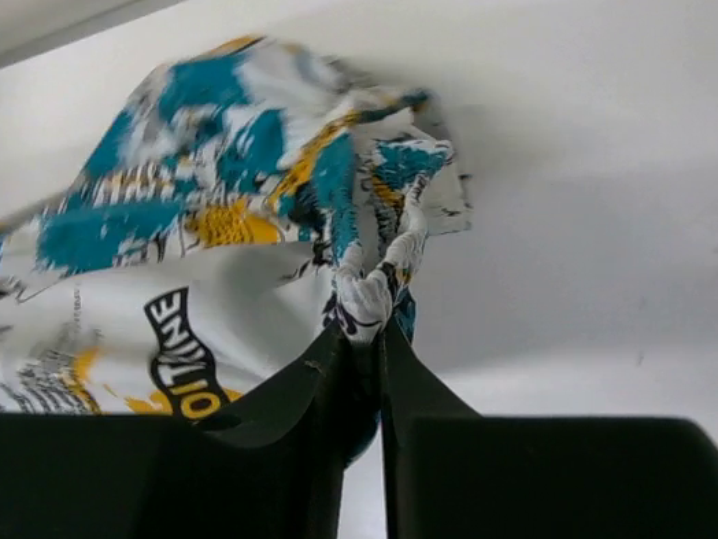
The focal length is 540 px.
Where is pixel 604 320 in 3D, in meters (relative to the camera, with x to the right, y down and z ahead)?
(0.166, 0.034, 0.355)

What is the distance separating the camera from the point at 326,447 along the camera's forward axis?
10.1cm

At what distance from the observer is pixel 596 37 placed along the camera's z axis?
0.36 meters

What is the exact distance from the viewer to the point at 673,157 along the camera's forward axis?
0.34 metres

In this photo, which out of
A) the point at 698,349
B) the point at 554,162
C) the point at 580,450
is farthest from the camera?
the point at 554,162

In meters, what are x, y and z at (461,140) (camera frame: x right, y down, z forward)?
(0.077, -0.097, 0.400)

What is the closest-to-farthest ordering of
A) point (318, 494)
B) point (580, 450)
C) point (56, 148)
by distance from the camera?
1. point (580, 450)
2. point (318, 494)
3. point (56, 148)

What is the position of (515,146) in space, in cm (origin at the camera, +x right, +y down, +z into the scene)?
(11.4, -9.0, 38.2)

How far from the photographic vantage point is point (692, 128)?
333 mm

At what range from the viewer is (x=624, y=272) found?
0.35 m

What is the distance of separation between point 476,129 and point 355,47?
0.420ft

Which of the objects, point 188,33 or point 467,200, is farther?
point 188,33

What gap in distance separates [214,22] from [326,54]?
13.1 cm

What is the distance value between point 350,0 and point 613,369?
1.160 ft

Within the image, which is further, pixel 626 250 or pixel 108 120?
pixel 108 120

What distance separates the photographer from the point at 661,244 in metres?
0.34

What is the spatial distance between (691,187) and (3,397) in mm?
423

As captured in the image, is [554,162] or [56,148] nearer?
[554,162]

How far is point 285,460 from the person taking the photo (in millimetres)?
64

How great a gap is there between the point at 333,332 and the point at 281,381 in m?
0.03

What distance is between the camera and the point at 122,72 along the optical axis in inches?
21.84

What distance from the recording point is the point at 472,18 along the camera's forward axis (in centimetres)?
39.7

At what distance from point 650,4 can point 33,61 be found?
0.63m
